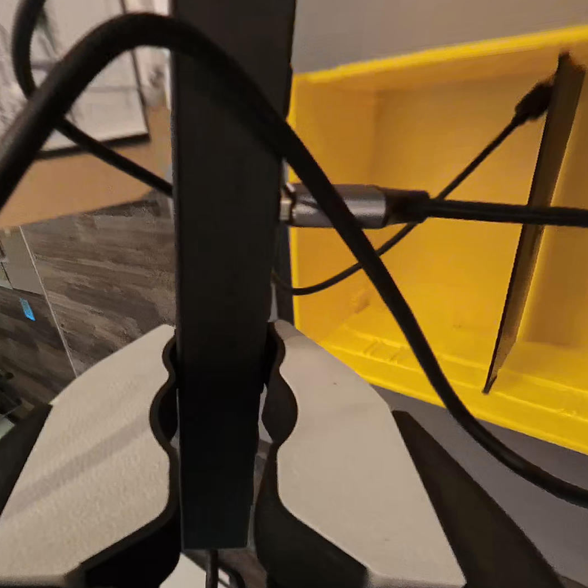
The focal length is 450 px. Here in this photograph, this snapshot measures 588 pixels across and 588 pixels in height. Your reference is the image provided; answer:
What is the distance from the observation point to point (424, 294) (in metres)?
0.421

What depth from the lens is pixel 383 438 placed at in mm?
88

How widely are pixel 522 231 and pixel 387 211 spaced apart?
0.209m

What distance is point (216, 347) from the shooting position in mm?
104

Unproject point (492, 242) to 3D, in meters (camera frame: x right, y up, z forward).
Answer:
(0.145, 0.032, 0.377)

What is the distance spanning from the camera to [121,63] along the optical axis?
31.6 cm

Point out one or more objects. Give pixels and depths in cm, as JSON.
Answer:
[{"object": "long black hub", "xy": [231, 270], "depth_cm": 9.8}, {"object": "grey USB plug", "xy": [366, 206], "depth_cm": 11.1}]

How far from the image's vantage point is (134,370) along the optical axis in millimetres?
99

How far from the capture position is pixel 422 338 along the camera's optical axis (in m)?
0.138

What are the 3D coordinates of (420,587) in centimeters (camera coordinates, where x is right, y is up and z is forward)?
(1.7, -4.1, 6.0)

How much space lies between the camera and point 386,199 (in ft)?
0.361

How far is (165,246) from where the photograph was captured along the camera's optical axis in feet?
5.796
